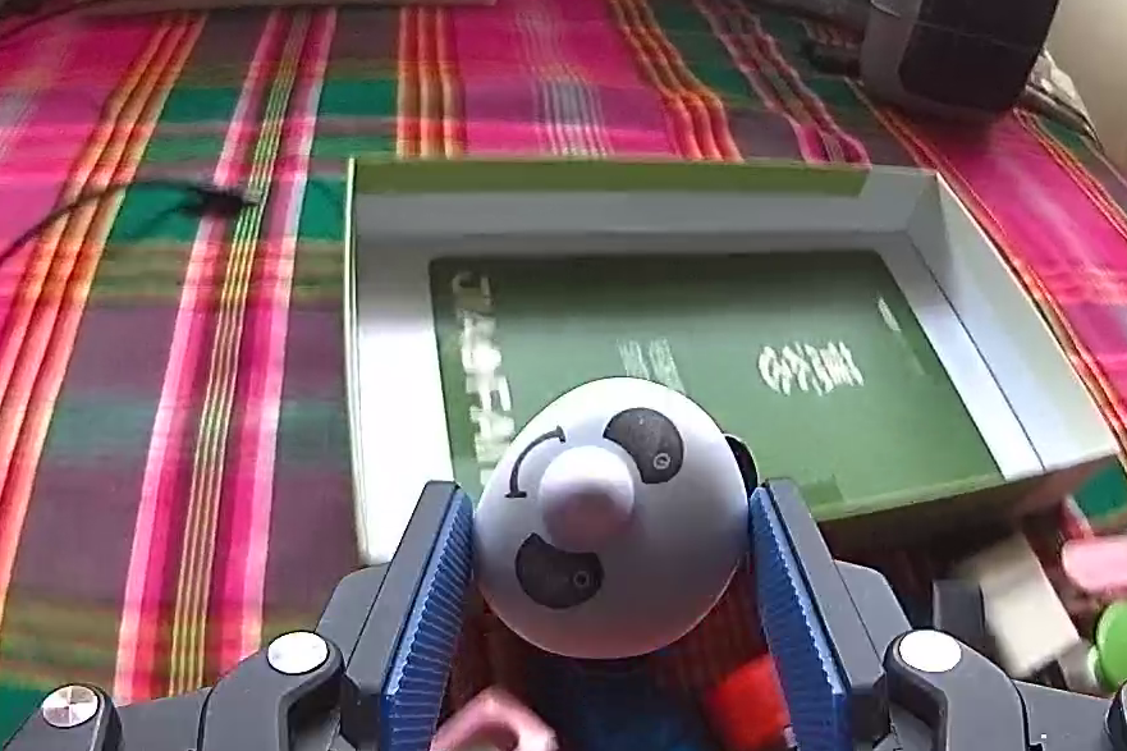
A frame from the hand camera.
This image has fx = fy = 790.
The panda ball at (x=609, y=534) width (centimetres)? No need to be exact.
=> It's about 4 cm across.
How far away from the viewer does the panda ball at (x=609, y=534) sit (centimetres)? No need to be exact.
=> Estimated at 11 cm.
